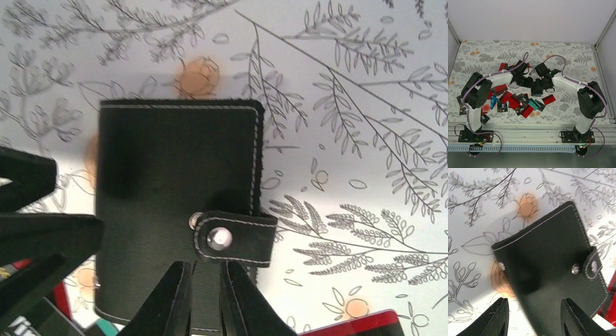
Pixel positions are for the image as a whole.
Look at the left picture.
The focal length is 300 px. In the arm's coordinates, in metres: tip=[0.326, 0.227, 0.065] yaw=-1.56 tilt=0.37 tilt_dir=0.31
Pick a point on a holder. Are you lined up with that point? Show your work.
Holder: pixel (171, 161)
Where the gripper would land: (219, 246)
Gap right in the image ≈ -0.021 m
Gap up in the image ≈ 0.035 m
Image right, in the arm's axes = (cos(yaw), sin(yaw)) = (cos(-1.56), sin(-1.56)) = (0.011, -1.000)
Image up, in the arm's axes = (-sin(yaw), cos(yaw)) = (1.000, 0.011)
Move = gap right × image right + gap up × image up = -0.021 × (0.011, -1.000) + 0.035 × (1.000, 0.011) = (0.035, 0.021) m
Goal = tip + move = (0.326, 0.227) + (0.035, 0.021) = (0.361, 0.248) m
Distance to move = √(0.035² + 0.021²) = 0.041 m
Lined up (within 0.02 m)? 0.041 ≥ 0.02, so no
